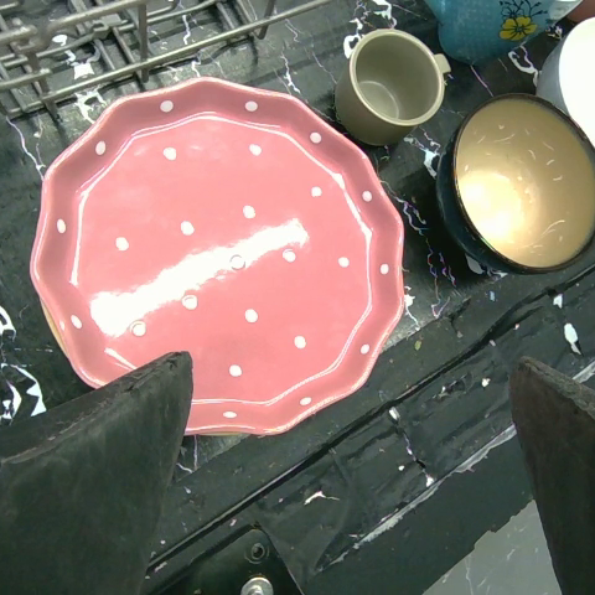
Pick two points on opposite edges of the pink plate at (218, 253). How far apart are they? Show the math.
Real span ≈ 19.3 cm
Opposite edges: (49, 172), (387, 336)
Span in the image = sqrt((387 - 49)^2 + (336 - 172)^2) = 376 px
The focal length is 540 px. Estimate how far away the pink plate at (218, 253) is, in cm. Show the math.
Depth = focal length * real span / span in the image = 540 * 19.3 / 376 = 27.7 cm
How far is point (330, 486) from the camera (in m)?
0.355
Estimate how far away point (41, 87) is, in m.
0.320
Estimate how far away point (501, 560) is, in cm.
38.7
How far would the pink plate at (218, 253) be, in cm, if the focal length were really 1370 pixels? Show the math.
Depth = focal length * real span / span in the image = 1370 * 19.3 / 376 = 70.3 cm
